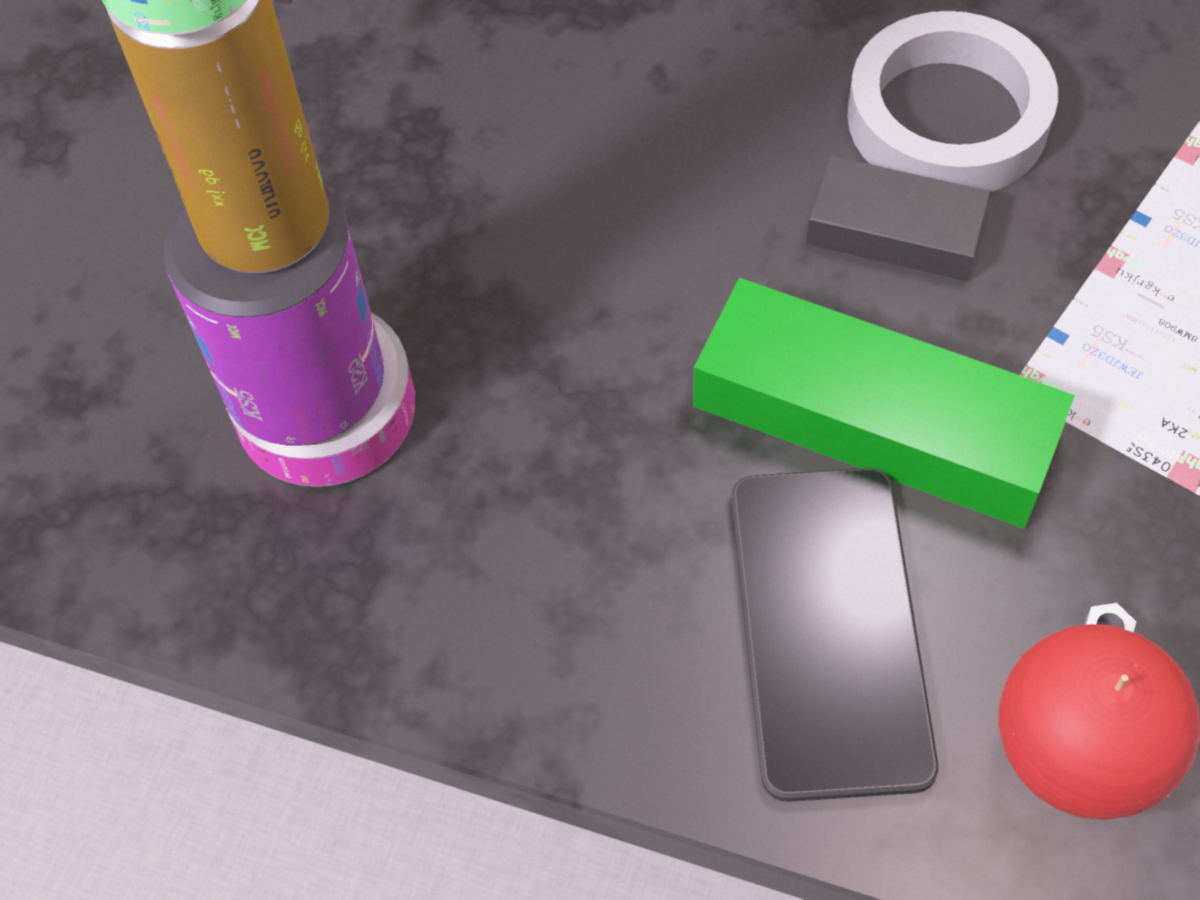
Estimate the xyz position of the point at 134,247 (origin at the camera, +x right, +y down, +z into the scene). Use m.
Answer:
(-0.236, -0.103, 0.853)

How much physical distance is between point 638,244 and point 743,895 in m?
0.63

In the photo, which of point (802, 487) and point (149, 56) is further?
point (802, 487)

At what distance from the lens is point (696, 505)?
77.0 centimetres

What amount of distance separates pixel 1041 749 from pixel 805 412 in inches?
7.35

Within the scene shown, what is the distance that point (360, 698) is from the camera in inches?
28.68

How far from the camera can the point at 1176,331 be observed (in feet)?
2.65

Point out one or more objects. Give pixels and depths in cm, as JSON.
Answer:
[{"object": "phone", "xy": [831, 637], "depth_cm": 72.6}]

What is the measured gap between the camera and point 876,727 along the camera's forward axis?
2.315 feet

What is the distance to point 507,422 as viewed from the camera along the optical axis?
0.80 meters

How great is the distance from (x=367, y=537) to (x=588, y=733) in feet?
0.46

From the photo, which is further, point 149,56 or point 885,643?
point 885,643

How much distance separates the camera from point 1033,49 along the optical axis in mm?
867

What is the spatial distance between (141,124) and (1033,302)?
47.1 cm

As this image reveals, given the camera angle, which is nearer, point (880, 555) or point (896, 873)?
point (896, 873)

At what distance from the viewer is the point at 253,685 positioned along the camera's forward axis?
2.405 feet

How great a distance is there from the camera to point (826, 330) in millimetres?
774

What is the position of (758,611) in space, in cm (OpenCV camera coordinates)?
(6.9, 7.0, 73.3)
